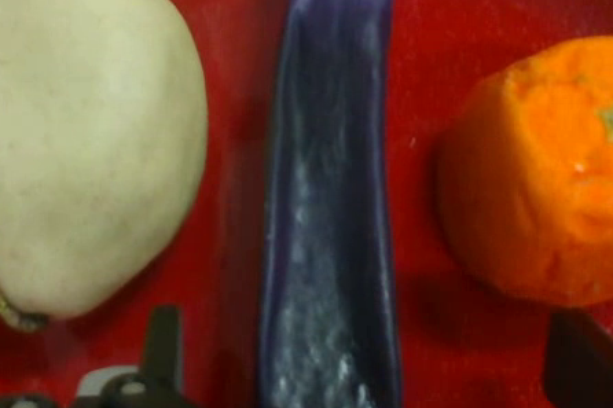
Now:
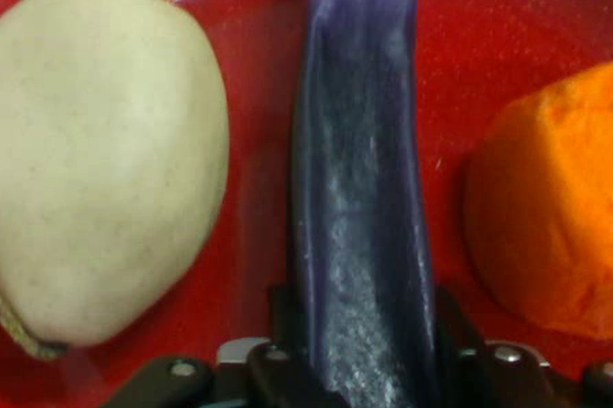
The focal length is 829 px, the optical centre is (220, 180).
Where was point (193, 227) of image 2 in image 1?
[170, 203]
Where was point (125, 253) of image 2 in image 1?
[103, 227]
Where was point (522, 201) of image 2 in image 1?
[489, 174]
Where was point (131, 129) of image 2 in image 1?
[108, 106]
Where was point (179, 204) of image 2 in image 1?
[156, 179]
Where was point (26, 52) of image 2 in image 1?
[6, 32]
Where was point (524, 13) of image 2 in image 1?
out of view
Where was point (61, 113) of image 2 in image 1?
[39, 90]
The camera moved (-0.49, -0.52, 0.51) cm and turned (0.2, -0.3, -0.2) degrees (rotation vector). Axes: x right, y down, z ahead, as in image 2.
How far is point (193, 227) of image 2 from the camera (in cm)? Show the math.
In image 1: (170, 203)
Lens distortion: small
With the camera's turn undone = (170, 203) rotated by (-0.2, 0.3, 0.2) degrees = (174, 206)
Parallax in y = 206 - 227 = -21 px
Pixels from centre = 206 - 180 = 26 px
Depth = (focal length * move down - pixels from centre * move ahead) / parallax = (829 * (-0.52) - 26 * 0.51) / (-21) = (-431.08 - 13.26) / (-21) = -444.34 / (-21) = 21.2 cm
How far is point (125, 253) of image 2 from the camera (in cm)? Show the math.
In image 1: (103, 227)
Lens distortion: small
With the camera's turn undone = (103, 227) rotated by (-0.2, 0.3, 0.2) degrees = (107, 229)
Parallax in y = 229 - 253 = -24 px
Pixels from centre = 229 - 180 = 49 px
Depth = (focal length * move down - pixels from centre * move ahead) / parallax = (829 * (-0.52) - 49 * 0.51) / (-24) = (-431.08 - 24.99) / (-24) = -456.07 / (-24) = 19.0 cm
